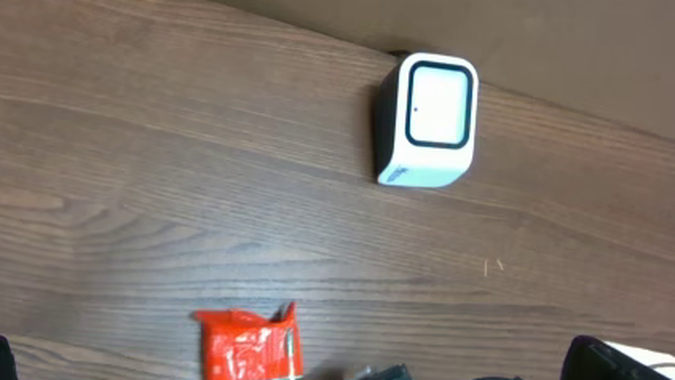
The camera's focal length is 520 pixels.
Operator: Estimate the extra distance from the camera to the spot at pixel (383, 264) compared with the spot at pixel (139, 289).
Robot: About 95mm.
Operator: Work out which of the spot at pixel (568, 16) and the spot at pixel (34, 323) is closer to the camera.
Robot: The closer one is the spot at pixel (34, 323).
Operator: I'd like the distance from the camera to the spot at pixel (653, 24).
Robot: Approximately 549mm.
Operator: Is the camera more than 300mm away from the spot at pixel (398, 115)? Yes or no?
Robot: yes
